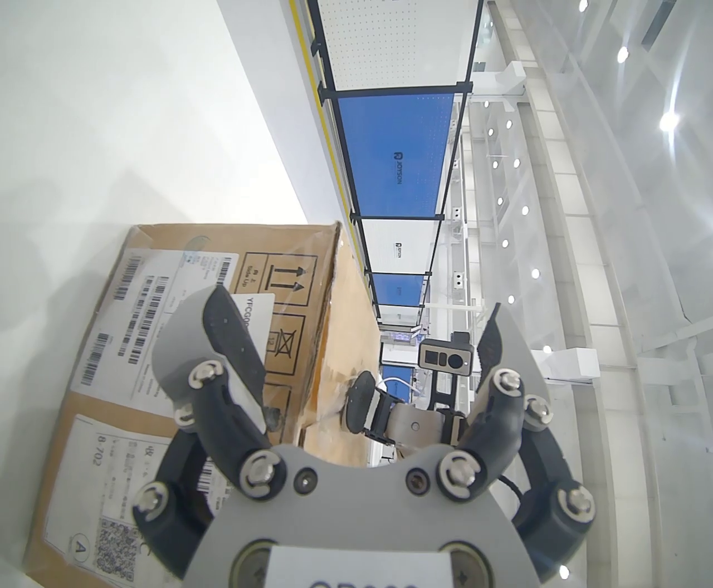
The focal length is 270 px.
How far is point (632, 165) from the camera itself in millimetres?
3642

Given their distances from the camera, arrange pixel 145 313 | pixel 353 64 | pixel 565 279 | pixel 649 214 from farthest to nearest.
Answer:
pixel 565 279 > pixel 649 214 > pixel 353 64 > pixel 145 313

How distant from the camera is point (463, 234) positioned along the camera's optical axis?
20.553 ft

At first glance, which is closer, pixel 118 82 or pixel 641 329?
pixel 118 82

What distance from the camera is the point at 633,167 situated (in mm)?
3642

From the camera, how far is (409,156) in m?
2.50

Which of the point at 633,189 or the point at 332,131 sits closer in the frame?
the point at 332,131

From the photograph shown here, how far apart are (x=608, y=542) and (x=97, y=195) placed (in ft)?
20.09

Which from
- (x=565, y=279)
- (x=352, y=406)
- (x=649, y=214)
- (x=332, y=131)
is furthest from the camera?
(x=565, y=279)

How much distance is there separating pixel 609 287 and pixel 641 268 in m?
0.56

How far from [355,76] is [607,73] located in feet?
15.88

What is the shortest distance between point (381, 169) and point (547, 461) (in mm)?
2920

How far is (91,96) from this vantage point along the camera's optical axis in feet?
0.50

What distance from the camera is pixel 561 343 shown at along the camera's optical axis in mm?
4468

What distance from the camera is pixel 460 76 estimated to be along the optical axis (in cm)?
184.5

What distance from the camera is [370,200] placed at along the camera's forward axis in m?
3.08

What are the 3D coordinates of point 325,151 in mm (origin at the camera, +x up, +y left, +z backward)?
(1264, 338, -2330)

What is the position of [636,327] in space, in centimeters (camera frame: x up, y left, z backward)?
(-49.8, -407.6, -372.0)

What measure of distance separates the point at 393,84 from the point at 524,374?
8.163 ft

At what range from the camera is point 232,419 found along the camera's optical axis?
0.215ft

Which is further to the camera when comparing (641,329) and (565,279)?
(565,279)

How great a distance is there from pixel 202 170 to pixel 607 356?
17.797ft

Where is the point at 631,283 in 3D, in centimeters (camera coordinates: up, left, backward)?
(16.4, -405.0, -378.7)
